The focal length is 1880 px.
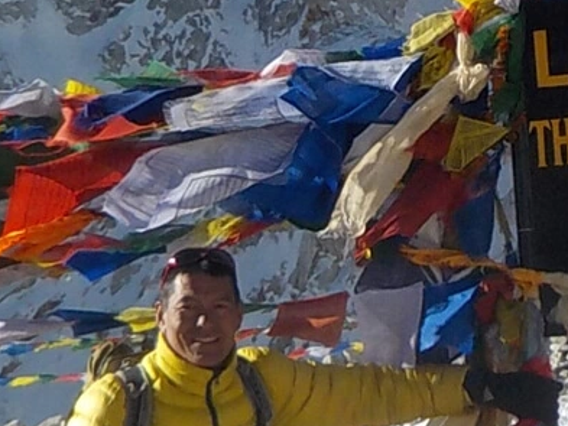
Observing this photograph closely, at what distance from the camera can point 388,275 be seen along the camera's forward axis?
4.34 meters

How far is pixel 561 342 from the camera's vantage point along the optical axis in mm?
11092

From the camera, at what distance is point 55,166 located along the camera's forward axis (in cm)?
450

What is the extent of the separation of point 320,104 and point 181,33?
19.2m

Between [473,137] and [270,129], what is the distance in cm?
49

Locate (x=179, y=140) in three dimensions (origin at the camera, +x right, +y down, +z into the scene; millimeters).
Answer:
(-244, -172, 4527)

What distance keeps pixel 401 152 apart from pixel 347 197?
156mm

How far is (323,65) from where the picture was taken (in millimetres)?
4443

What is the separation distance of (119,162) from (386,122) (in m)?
0.67

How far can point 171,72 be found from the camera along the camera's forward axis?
4.78 m

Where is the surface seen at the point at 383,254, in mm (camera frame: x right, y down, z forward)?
(233, 97, 4344)

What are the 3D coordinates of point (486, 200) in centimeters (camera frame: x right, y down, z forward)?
(48, -3, 440)

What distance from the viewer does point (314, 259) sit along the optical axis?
20.0m

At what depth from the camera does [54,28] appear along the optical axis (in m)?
23.9

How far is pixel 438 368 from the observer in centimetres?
401

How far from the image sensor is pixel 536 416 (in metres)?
4.15
